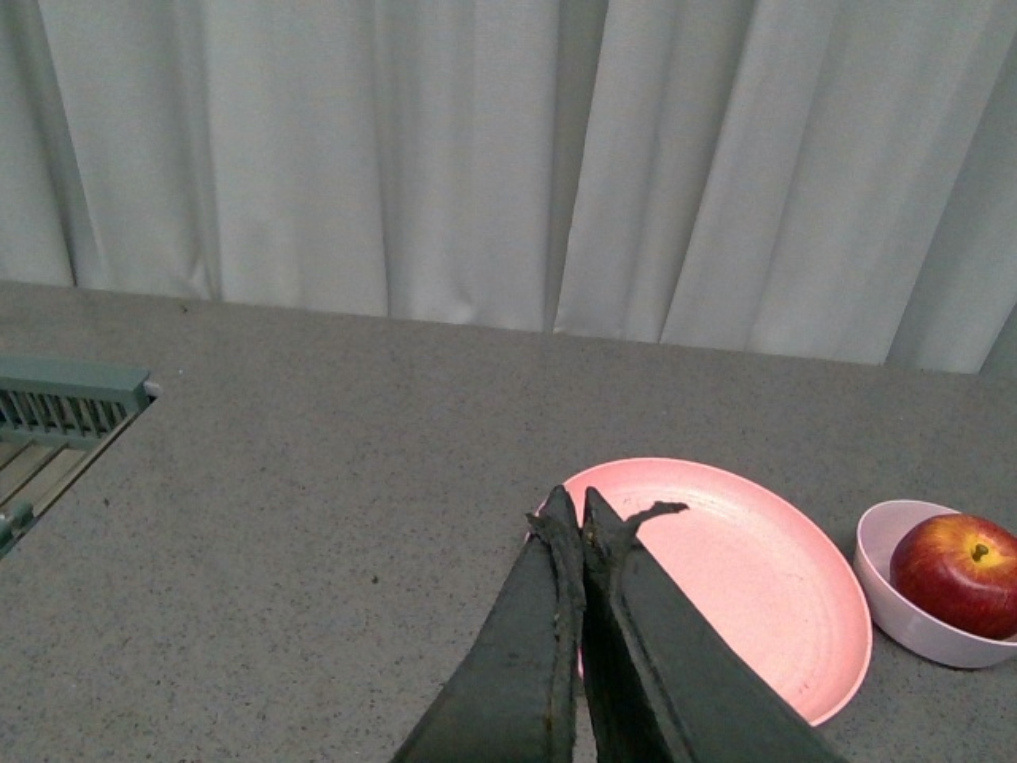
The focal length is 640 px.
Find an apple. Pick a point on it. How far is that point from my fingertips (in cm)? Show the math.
Where the fingertips would meet: at (571, 506), depth ≈ 10.2 cm
Apple: at (955, 563), depth ≈ 39.2 cm
Ahead = object depth - fingertip depth = 39.2 - 10.2 = 29.0 cm
Right of the fingertips ≈ 26.9 cm
Down from the fingertips ≈ 8.9 cm
Total distance = sqrt(ahead^2 + right^2 + down^2) = sqrt(29.0^2 + 26.9^2 + 8.9^2) = 40.5 cm
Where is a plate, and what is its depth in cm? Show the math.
Pixel: (760, 571)
Opposite edges: (627, 459), (865, 670)
Size in pixels = sqrt((865 - 627)^2 + (670 - 459)^2) = 318 px
Physical size ≈ 21.1 cm
Depth = focal length * physical size / size in pixels = 640 * 21.1 / 318 = 42.5 cm
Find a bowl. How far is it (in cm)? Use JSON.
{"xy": [933, 639], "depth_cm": 39.1}
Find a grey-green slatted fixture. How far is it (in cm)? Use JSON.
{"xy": [65, 409], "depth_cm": 62.1}
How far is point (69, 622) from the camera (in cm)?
39.1
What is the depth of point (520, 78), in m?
0.598
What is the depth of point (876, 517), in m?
0.459
